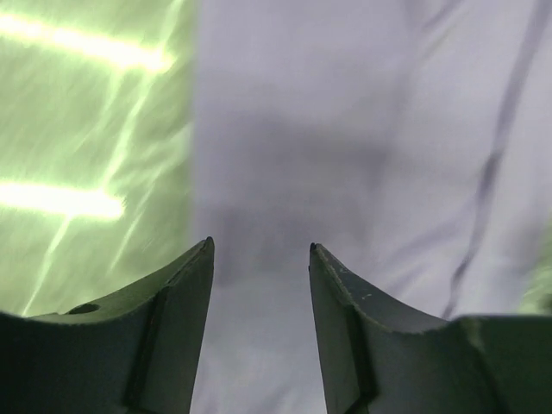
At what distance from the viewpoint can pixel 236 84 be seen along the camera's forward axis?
0.171 m

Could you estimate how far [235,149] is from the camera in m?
0.181

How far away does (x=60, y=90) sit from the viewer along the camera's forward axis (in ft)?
0.500

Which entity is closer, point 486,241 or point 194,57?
point 194,57

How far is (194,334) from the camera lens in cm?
11.5

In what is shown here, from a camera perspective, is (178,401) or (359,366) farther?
(178,401)

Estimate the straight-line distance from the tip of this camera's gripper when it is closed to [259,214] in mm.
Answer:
48

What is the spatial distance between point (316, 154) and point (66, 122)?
0.127m

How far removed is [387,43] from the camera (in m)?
0.186

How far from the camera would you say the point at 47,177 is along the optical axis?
0.161 m

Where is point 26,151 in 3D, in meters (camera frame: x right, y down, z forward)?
(-0.116, -0.027, 0.156)

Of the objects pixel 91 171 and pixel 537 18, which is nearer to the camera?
pixel 91 171

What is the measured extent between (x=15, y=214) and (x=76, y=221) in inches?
1.04

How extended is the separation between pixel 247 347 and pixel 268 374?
2.9 centimetres

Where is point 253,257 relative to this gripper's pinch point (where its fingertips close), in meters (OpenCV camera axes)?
(-0.007, 0.011, 0.052)

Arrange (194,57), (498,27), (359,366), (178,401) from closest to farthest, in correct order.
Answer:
(359,366) < (178,401) < (194,57) < (498,27)

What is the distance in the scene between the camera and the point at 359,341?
63 mm

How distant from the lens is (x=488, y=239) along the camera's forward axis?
0.246 metres

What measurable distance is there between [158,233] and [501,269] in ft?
0.830

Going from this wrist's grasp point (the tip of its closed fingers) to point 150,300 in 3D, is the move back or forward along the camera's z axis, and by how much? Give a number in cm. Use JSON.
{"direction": "back", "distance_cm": 6.7}

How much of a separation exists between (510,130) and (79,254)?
27.5 centimetres

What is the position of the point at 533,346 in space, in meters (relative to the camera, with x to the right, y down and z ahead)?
(0.024, 0.013, 0.032)

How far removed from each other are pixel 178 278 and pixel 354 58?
15.1 cm

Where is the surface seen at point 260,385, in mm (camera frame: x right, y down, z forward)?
(-10, 121, 230)

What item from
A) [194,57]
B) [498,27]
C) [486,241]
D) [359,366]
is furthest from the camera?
[486,241]

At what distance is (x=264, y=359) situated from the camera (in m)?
0.224

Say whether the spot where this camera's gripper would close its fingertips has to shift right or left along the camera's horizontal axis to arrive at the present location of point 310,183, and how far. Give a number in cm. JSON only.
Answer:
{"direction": "right", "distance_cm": 2.6}
